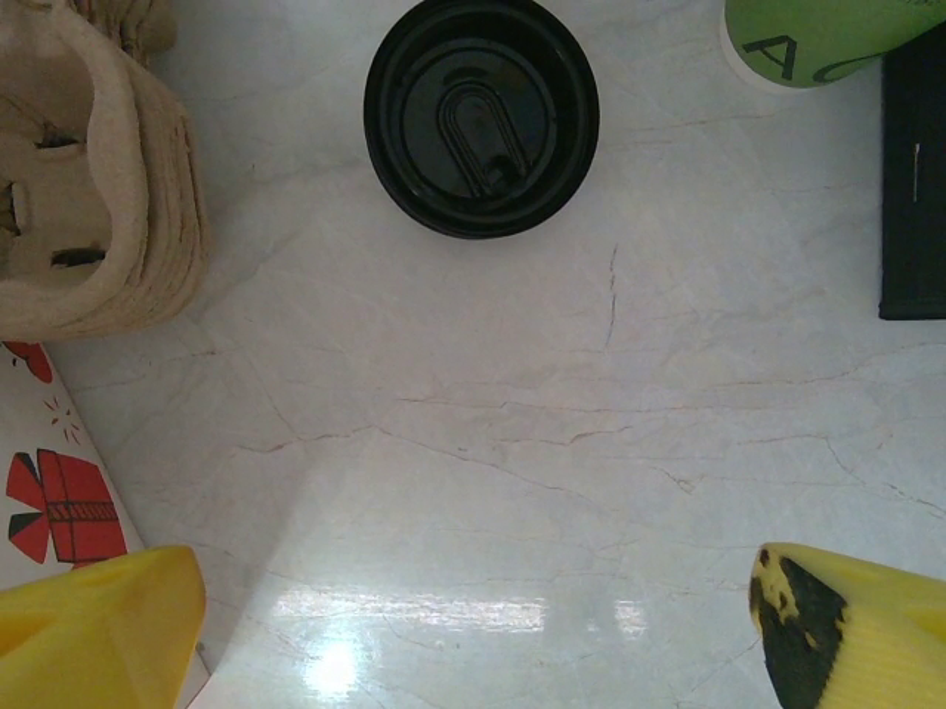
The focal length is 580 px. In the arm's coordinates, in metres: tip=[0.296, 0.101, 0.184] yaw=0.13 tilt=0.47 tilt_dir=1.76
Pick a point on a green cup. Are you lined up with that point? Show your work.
Green cup: pixel (806, 34)
Spot straight below the gripper: (485, 438)
Offset right in the image ≈ 0.116 m
Offset up in the image ≈ 0.149 m
Image right, in the arm's axes = (cos(yaw), sin(yaw)) = (cos(0.13), sin(0.13)) = (0.992, 0.130)
Image up, in the arm's axes = (-sin(yaw), cos(yaw)) = (-0.130, 0.992)
Move = offset right · image right + offset up · image up = 0.116 · (0.992, 0.130) + 0.149 · (-0.130, 0.992) = (0.096, 0.163) m
Goal = tip + move = (0.296, 0.101) + (0.096, 0.163) = (0.392, 0.264) m
Length of the move = √(0.096² + 0.163²) = 0.189 m
Lined up (within 0.02 m)? 0.189 ≥ 0.02, so no
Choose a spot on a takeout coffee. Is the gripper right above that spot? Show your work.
Takeout coffee: pixel (484, 114)
Spot straight below the gripper: (485, 438)
Offset right in the image ≈ 0.002 m
Offset up in the image ≈ 0.135 m
Image right, in the arm's axes = (cos(yaw), sin(yaw)) = (cos(0.13), sin(0.13)) = (0.992, 0.130)
Image up, in the arm's axes = (-sin(yaw), cos(yaw)) = (-0.130, 0.992)
Move = offset right · image right + offset up · image up = 0.002 · (0.992, 0.130) + 0.135 · (-0.130, 0.992) = (-0.016, 0.134) m
Goal = tip + move = (0.296, 0.101) + (-0.016, 0.134) = (0.280, 0.235) m
Length of the move = √((-0.016)² + 0.134²) = 0.135 m
Lined up (within 0.02 m)? 0.135 ≥ 0.02, so no
